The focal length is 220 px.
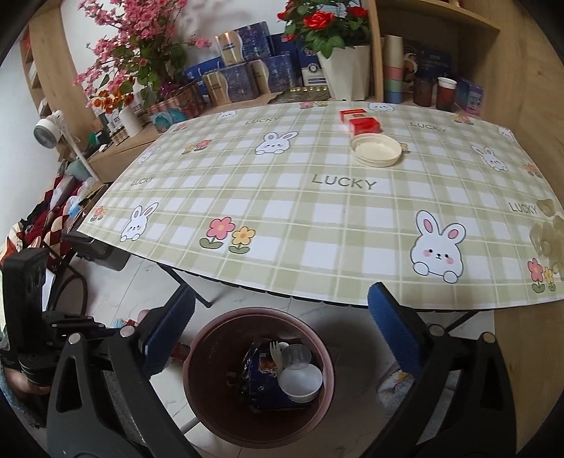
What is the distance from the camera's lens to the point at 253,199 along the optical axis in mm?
314

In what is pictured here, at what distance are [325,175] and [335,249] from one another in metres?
0.133

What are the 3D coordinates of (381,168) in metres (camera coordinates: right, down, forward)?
(0.155, -0.090, 0.307)

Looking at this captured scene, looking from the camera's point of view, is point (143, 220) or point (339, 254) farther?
point (143, 220)

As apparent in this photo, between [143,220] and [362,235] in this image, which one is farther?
[143,220]

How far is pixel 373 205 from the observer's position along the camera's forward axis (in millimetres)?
262

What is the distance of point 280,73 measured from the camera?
712mm

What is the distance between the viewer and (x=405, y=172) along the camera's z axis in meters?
0.292

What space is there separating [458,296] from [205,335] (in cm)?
39.4

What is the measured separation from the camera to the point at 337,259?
0.225 metres

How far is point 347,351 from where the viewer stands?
56.2cm

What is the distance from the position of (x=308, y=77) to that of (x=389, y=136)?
0.621 m

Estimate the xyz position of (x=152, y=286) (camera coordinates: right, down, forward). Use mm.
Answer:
(-596, 280, 844)

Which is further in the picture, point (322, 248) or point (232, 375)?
point (232, 375)

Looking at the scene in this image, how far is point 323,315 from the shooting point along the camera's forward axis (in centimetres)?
65.4

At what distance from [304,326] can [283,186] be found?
22.5cm

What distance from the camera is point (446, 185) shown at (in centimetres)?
25.9

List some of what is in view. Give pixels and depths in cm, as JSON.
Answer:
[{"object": "cream lid", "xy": [376, 150], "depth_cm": 33.8}, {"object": "white cup", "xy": [300, 382], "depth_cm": 35.1}, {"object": "dark wrapper", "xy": [257, 373], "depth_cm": 39.5}, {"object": "desk", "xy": [317, 218], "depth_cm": 26.7}, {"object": "plastic fork", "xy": [276, 354], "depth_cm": 41.8}]
